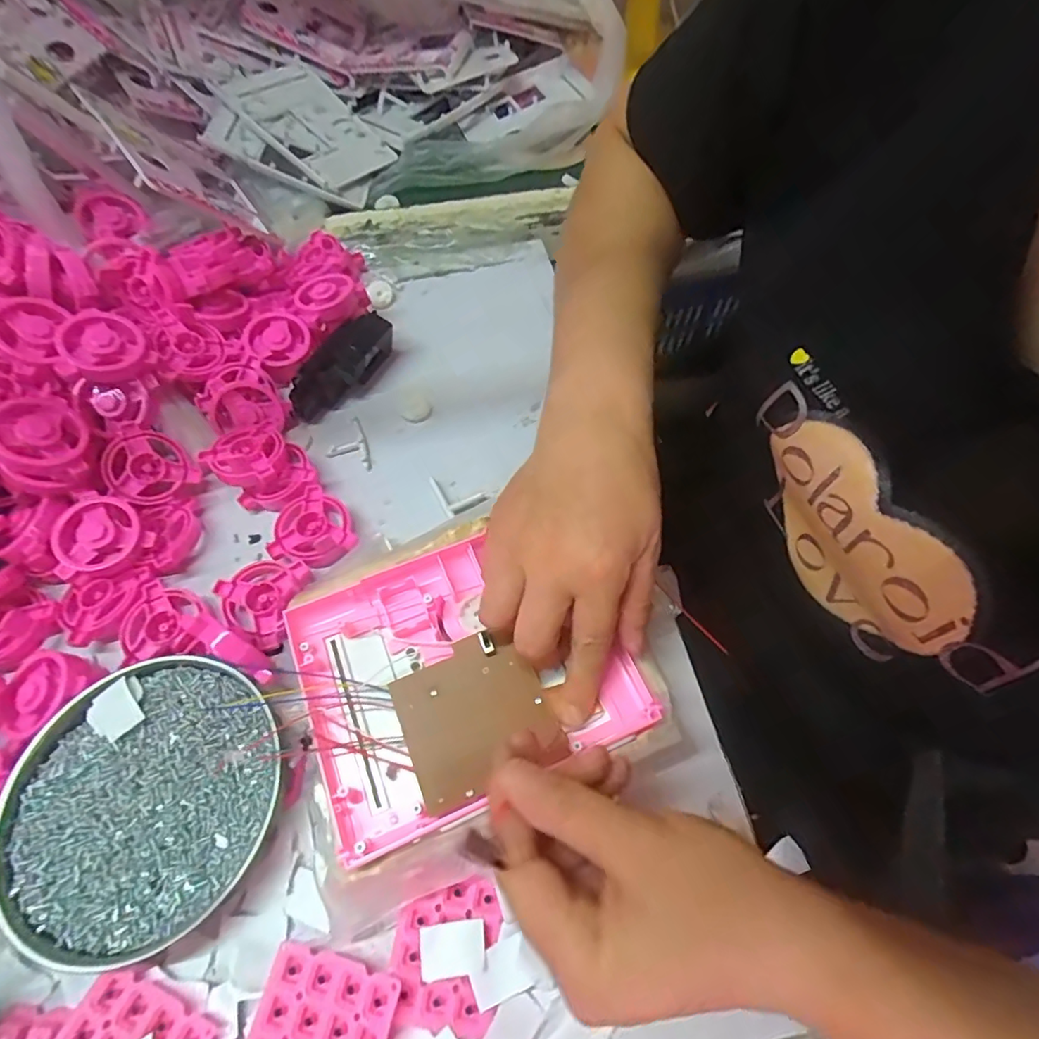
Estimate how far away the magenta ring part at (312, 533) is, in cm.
36.9
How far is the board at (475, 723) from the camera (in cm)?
28.5
